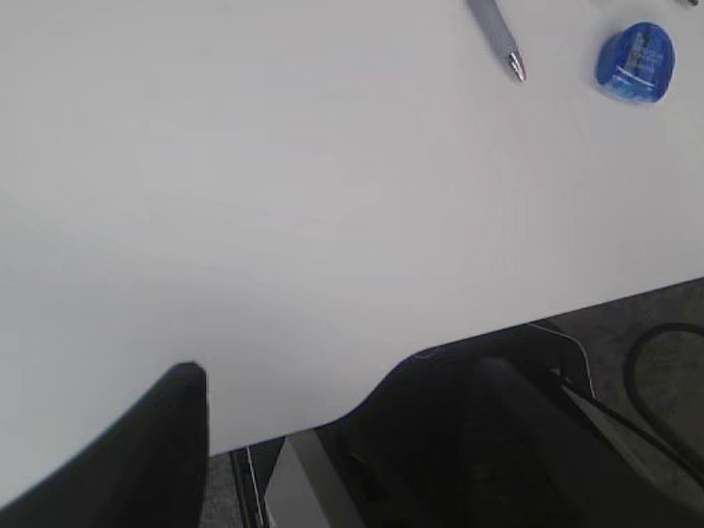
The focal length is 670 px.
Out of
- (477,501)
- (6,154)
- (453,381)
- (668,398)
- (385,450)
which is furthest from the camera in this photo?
(668,398)

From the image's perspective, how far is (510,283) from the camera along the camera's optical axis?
14.82 inches

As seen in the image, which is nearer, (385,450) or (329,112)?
(329,112)

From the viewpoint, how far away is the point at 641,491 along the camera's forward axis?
0.266 ft

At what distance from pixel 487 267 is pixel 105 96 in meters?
0.22

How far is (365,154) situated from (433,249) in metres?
0.06

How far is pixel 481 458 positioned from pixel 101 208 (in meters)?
0.27

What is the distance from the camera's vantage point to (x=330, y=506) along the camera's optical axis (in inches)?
31.12

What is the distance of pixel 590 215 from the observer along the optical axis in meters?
0.39

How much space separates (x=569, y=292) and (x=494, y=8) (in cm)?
16.0

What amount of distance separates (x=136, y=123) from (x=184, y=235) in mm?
61

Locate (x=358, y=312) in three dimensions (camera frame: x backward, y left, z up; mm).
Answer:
(-358, -3, -26)

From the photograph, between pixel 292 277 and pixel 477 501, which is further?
pixel 292 277

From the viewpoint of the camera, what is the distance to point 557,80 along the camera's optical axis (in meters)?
0.38

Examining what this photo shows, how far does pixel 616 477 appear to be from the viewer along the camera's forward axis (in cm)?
8.4

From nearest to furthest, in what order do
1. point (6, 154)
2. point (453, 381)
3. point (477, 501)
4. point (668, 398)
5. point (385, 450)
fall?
point (477, 501)
point (6, 154)
point (385, 450)
point (453, 381)
point (668, 398)

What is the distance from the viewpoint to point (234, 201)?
1.123 feet

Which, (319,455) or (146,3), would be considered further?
(319,455)

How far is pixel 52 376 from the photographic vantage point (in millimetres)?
326

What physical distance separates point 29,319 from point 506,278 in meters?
0.25

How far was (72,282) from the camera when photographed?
32.6cm

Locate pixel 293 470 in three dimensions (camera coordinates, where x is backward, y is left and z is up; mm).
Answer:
(-882, 75, -265)

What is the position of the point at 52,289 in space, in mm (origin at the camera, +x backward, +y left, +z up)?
(-325, 145, -12)
